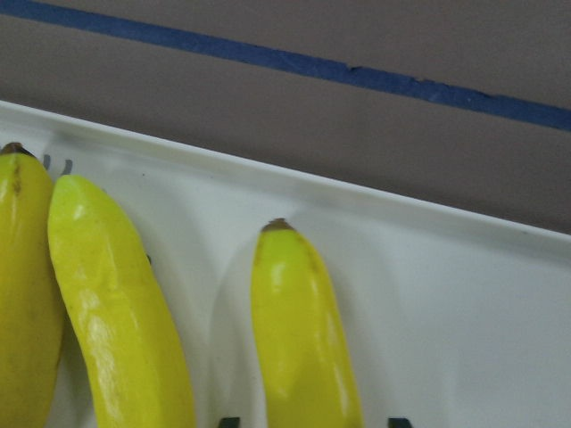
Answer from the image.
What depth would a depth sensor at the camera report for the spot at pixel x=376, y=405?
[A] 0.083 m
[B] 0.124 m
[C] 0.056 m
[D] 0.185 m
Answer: [D]
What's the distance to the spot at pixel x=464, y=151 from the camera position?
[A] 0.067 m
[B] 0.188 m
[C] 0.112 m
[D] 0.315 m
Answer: [B]
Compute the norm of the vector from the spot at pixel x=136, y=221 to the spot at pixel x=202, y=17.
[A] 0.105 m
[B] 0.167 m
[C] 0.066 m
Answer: [A]
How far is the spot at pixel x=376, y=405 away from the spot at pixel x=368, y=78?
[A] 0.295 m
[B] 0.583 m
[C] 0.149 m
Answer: [C]
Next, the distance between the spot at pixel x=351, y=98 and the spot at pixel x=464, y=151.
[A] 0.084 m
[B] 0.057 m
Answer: [B]
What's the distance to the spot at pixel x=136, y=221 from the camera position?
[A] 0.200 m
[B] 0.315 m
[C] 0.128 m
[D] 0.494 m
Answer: [A]
